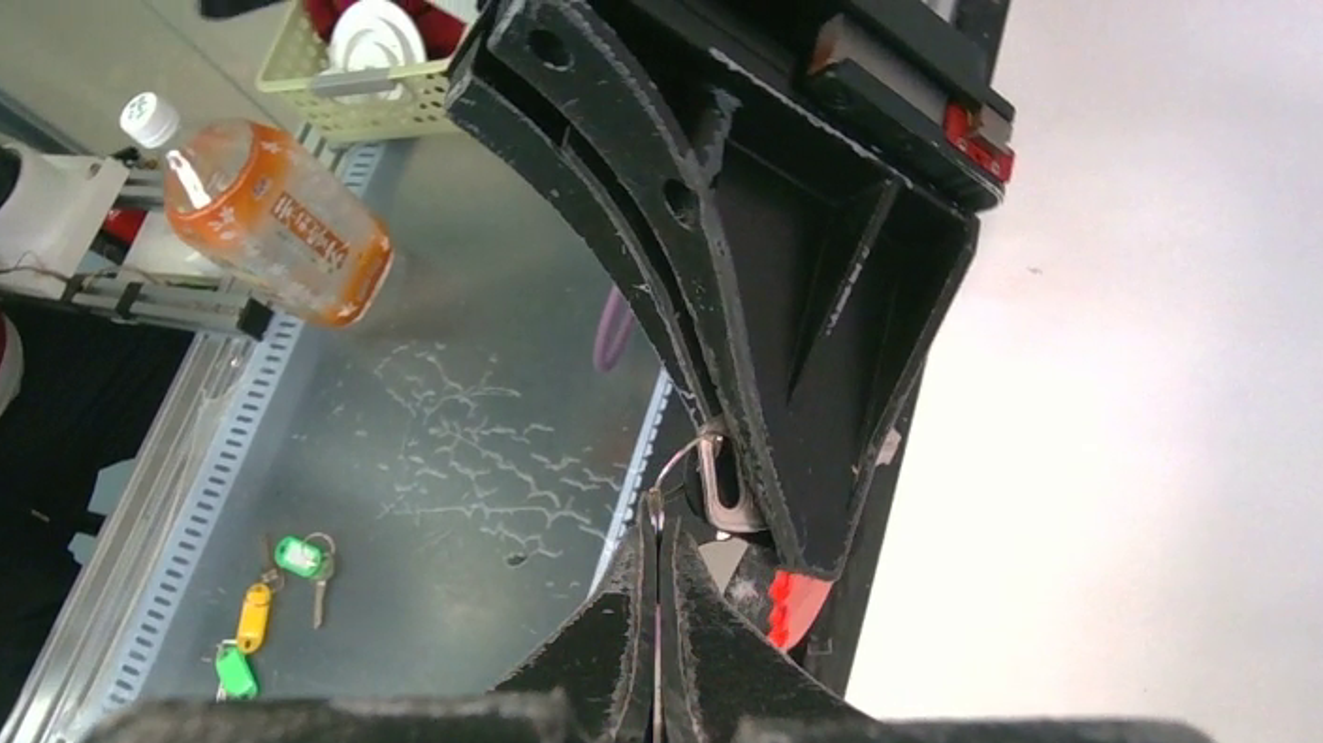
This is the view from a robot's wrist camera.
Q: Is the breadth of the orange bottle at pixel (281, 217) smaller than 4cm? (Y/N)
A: N
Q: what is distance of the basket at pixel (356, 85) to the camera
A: Roughly 63.2cm.
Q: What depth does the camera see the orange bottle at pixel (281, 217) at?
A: The orange bottle at pixel (281, 217) sits about 55.5cm away.
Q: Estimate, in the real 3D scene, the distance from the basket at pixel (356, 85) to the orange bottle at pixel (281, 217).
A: 14.9cm
